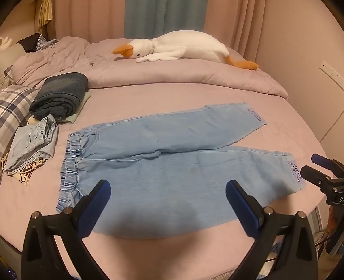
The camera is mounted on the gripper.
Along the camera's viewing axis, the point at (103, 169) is 10 inches out.
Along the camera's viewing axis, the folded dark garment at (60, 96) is 12 inches out.
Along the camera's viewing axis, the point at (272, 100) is 23 inches out.
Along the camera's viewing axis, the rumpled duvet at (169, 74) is 21 inches out.
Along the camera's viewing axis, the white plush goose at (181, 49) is 24 inches out.
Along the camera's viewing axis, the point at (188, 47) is 24 inches out.
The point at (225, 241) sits 8 inches from the camera.
